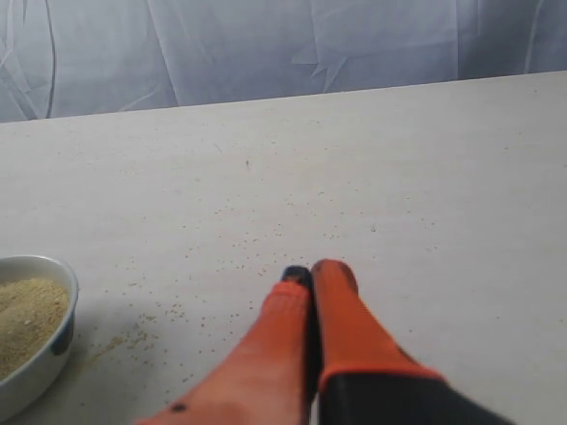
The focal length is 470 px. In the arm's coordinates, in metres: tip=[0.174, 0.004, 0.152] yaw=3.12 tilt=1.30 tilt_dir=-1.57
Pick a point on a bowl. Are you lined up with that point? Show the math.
Bowl: pixel (43, 361)
Going straight down, the gripper lands: below the image
Offset right in the image ≈ -0.155 m
Offset up in the image ≈ 0.080 m
Image right, in the arm's axes = (cos(yaw), sin(yaw)) = (cos(3.12), sin(3.12)) = (-1.000, 0.022)
Image up, in the arm's axes = (-sin(yaw), cos(yaw)) = (-0.022, -1.000)
Move = offset right × image right + offset up × image up = -0.155 × (-1.000, 0.022) + 0.080 × (-0.022, -1.000) = (0.153, -0.083) m
Goal = tip + move = (0.174, 0.004) + (0.153, -0.083) = (0.327, -0.079) m
Length of the move = √(0.153² + (-0.083)²) = 0.174 m
Lined up (within 0.02 m)? 0.174 ≥ 0.02, so no
